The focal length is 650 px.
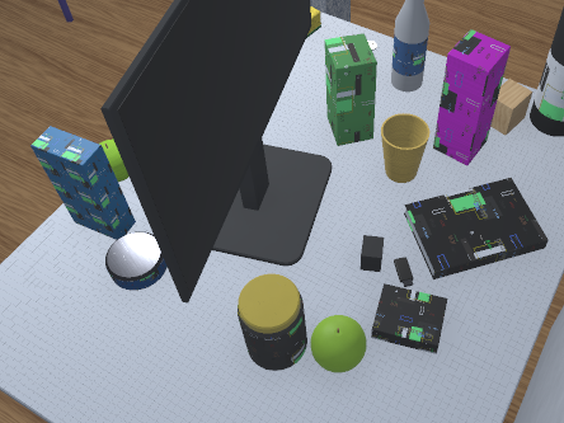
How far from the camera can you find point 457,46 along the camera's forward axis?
94.2 centimetres

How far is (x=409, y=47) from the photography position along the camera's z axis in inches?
43.58

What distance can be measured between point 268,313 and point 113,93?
1.202ft

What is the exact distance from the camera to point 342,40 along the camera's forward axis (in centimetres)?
102.1

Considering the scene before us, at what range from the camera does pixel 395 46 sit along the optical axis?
1.128 meters

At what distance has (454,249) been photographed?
0.963 m

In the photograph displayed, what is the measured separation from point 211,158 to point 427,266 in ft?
1.281

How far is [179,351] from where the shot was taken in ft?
3.066

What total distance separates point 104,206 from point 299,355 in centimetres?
35.3

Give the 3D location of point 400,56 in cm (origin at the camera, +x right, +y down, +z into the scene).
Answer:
(21.0, -27.5, 113.2)

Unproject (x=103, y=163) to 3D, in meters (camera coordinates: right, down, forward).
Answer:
(-0.246, -0.068, 0.937)

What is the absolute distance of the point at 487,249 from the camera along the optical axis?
0.958 m

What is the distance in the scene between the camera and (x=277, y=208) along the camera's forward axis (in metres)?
1.049

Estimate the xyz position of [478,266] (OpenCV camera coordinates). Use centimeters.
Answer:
(29.6, 8.3, 96.5)

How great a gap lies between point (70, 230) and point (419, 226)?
54.7 cm

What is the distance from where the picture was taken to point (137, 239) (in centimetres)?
100.6
